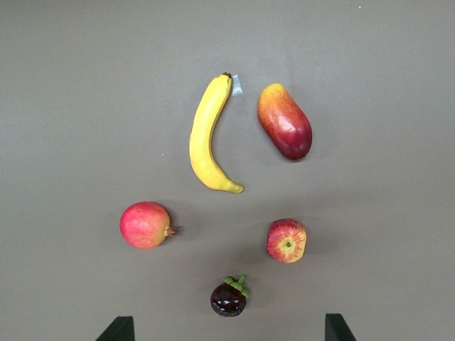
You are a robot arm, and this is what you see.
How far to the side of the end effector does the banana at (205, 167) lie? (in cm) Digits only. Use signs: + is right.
-6.3

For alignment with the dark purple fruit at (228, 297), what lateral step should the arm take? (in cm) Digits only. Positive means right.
-3.0

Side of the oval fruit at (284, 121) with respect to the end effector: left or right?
right

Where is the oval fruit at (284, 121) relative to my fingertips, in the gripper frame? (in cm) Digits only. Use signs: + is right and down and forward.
(5.7, -15.0, 32.5)

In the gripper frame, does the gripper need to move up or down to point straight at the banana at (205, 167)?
up

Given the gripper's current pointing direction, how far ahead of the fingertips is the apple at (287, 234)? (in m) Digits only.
0.339

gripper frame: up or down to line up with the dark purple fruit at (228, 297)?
down

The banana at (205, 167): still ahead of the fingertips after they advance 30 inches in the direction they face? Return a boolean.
False

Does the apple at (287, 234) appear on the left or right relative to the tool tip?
right

